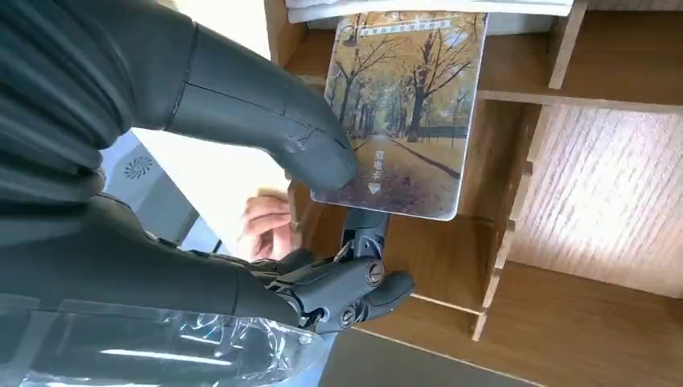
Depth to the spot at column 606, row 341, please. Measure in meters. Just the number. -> 0.180
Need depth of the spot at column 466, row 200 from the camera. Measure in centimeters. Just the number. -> 19.8
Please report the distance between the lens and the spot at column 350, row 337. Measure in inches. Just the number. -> 12.2
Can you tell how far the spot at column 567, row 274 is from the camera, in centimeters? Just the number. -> 20.5
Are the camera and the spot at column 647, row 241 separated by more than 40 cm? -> no
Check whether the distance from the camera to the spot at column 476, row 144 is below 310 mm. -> yes
